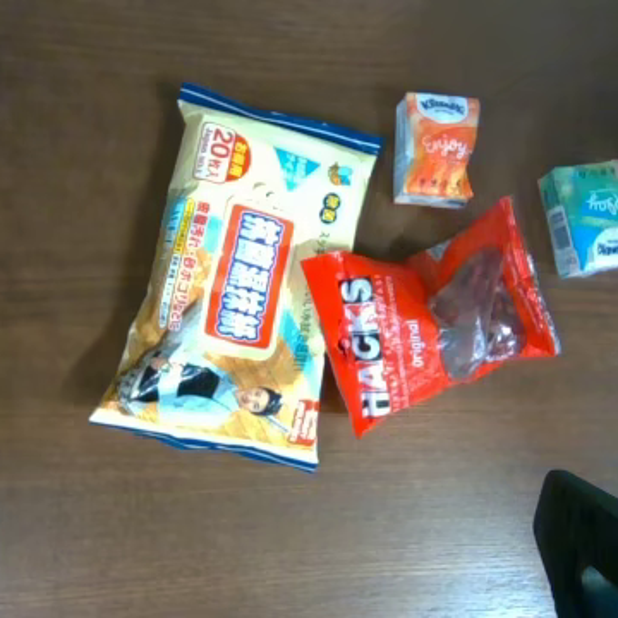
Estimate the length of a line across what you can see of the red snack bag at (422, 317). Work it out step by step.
True size ≈ 13.3 cm
Edge pixels: (328, 349), (537, 280)
Apparent size = √((537 - 328)² + (349 - 280)²) = 220 px
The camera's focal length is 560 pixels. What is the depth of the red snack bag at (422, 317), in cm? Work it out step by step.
Depth = focal length · true size / apparent size = 560 · 13.3 / 220 = 33.9 cm
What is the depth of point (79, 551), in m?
0.33
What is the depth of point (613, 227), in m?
0.36
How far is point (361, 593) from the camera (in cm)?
35.2
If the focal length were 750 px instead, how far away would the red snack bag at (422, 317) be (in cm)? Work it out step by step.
Depth = focal length · true size / apparent size = 750 · 13.3 / 220 = 45.3 cm
